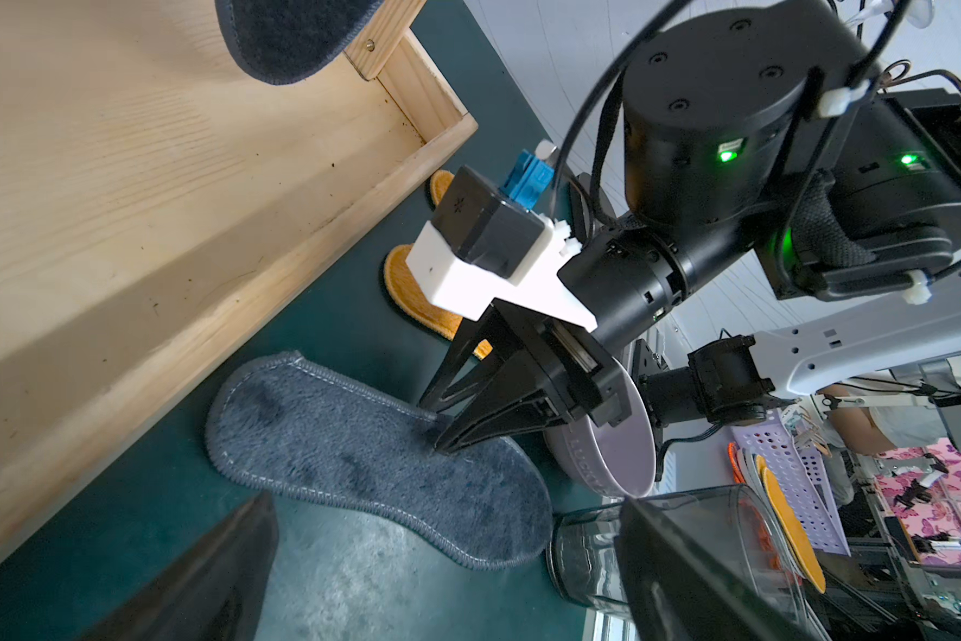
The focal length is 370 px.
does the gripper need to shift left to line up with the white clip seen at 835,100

Nope.

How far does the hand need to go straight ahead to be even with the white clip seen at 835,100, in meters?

0.086

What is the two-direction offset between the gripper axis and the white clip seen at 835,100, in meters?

0.139 right and 0.093 up

